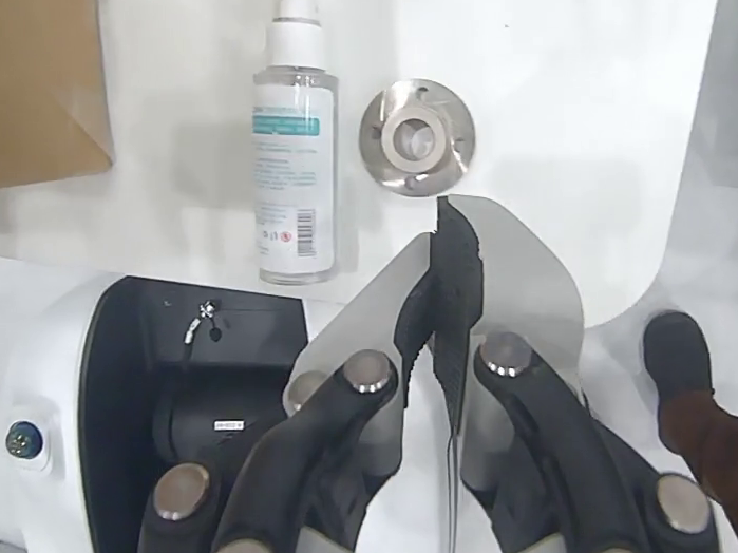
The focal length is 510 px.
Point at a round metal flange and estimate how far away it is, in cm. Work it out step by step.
Pixel: (417, 134)
Edge pixels: (417, 79), (417, 196)
Size in pixels = 196 - 79 = 117 px
Real size: about 5.6 cm
Distance = focal length * real size / size in pixels = 510 * 5.6 / 117 = 24.4 cm
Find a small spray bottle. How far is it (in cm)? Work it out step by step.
Pixel: (296, 92)
Edge pixels: (253, 122), (336, 124)
Size in pixels = sqrt((336 - 253)^2 + (124 - 122)^2) = 83 px
Real size: about 3.5 cm
Distance = focal length * real size / size in pixels = 510 * 3.5 / 83 = 21.5 cm
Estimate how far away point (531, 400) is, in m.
0.081
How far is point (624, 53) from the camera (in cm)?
23.4
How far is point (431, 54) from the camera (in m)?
0.241
